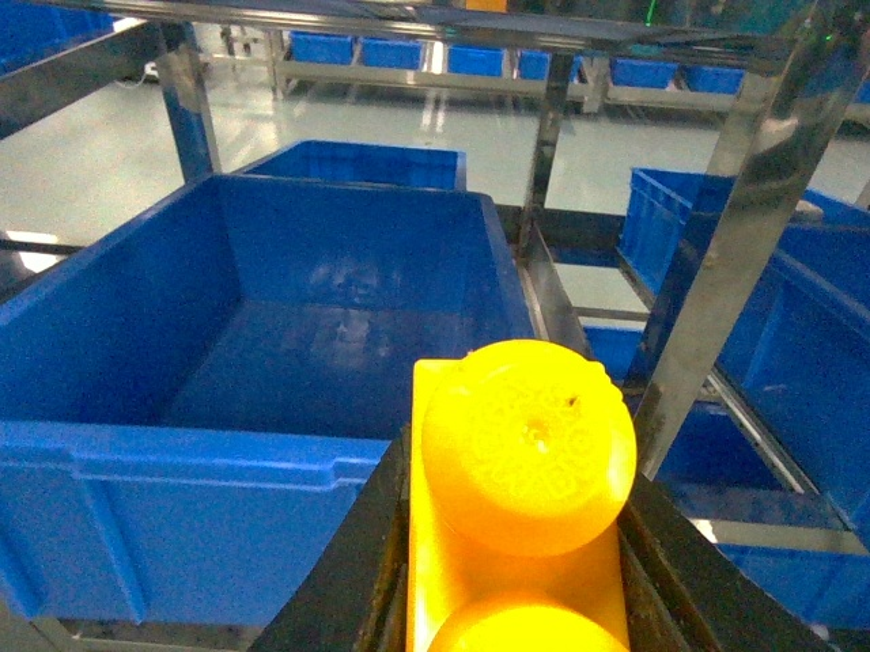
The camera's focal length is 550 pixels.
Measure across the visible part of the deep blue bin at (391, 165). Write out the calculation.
Actual size ≈ 34.3 cm
Edge pixels: (266, 156), (466, 171)
Size in the image = √((466 − 266)² + (171 − 156)²) = 201 px
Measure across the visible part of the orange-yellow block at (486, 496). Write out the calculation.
Actual size ≈ 2.9 cm
Edge pixels: (410, 495), (625, 499)
Size in the image = √((625 − 410)² + (499 − 495)²) = 215 px
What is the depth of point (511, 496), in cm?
6.5
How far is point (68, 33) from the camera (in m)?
0.784
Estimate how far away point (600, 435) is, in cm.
7.0
